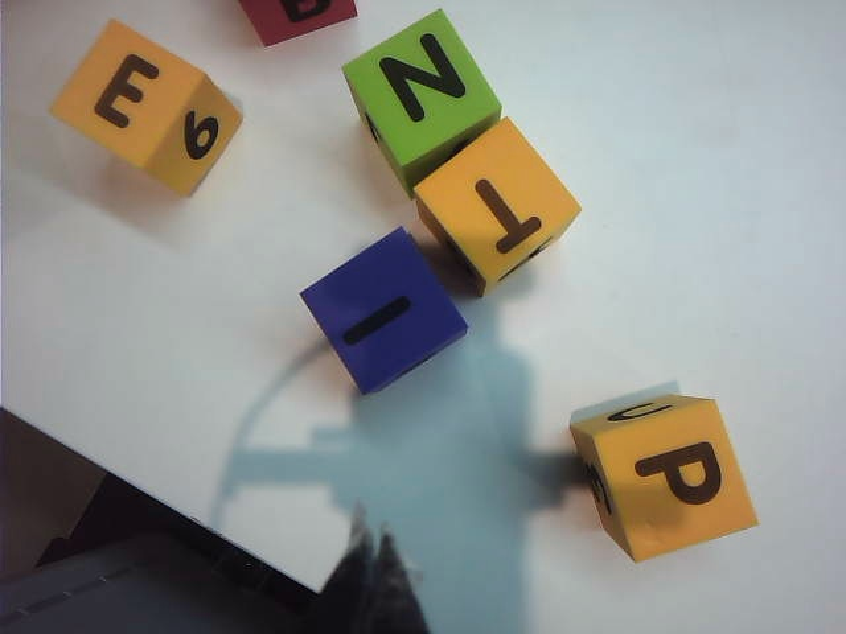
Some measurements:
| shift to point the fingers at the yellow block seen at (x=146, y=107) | left by 4.6 in and up by 0.9 in |
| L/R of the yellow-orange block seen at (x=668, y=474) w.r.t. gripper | right |
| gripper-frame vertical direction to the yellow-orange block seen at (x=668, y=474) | down |
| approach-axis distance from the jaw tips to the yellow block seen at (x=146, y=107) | 7.9 in |
